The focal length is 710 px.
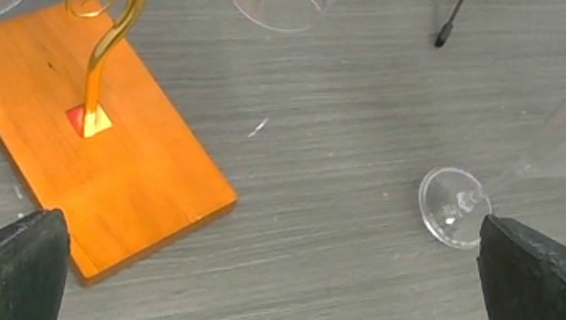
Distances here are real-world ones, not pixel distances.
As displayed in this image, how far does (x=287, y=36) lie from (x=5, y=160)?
260mm

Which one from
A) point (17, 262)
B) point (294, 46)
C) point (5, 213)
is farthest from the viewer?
point (294, 46)

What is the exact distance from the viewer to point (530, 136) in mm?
636

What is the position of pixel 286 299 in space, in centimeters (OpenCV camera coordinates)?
(0.2, 9.6, 49.3)

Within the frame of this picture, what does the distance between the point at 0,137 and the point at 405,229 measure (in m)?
0.303

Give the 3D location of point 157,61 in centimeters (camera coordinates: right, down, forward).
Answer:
(-10.2, -8.0, 57.0)

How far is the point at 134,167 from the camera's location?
49.2cm

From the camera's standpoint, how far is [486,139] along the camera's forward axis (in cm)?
61.9

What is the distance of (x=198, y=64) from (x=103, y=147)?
0.405ft

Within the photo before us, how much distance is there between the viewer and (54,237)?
14.2 centimetres

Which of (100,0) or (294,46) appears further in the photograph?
(294,46)

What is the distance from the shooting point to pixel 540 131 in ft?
2.046

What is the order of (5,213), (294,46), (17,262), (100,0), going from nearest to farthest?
(17,262), (5,213), (100,0), (294,46)

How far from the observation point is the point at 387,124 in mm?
598

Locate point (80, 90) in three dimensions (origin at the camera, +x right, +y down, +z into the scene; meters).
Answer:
(-0.148, -0.051, 0.513)

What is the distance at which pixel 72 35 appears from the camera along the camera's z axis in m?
0.535

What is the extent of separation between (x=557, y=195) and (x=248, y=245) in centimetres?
28.1

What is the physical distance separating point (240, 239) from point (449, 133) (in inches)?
8.62

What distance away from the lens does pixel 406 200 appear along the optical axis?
0.563 metres

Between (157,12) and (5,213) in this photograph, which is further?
(157,12)

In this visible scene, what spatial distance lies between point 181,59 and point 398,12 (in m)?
0.225

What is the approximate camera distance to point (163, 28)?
589 millimetres
